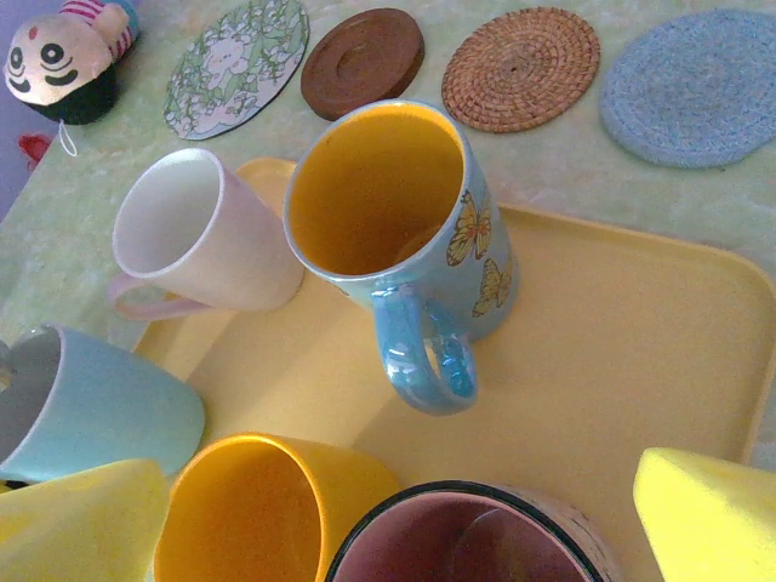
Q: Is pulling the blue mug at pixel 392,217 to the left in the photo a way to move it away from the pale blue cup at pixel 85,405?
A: no
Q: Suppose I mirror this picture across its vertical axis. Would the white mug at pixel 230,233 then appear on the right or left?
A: right
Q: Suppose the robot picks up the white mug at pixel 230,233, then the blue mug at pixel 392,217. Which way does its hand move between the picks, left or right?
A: right
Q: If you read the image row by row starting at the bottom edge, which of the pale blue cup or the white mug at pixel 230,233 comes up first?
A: the pale blue cup
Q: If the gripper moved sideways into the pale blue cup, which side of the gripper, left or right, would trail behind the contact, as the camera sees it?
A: right
